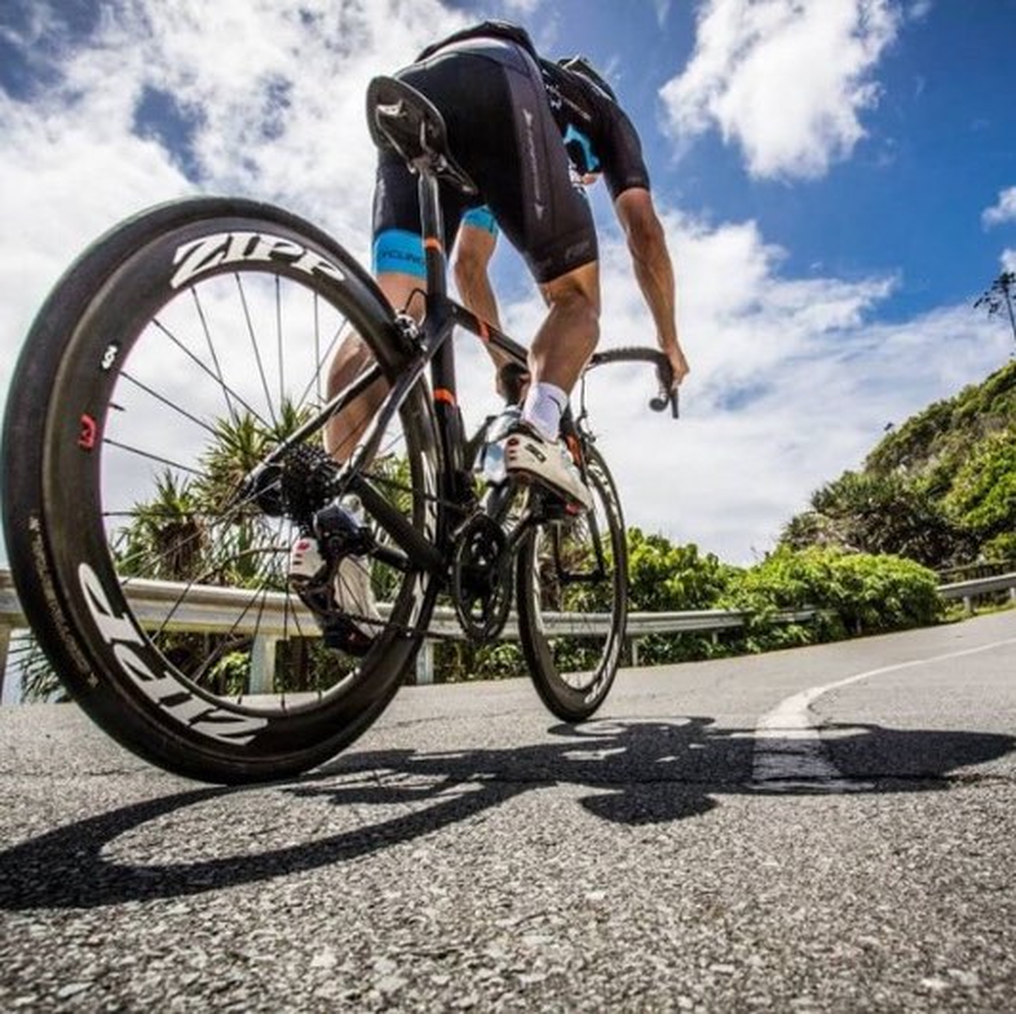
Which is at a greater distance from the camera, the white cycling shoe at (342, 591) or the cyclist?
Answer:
It would be the cyclist.
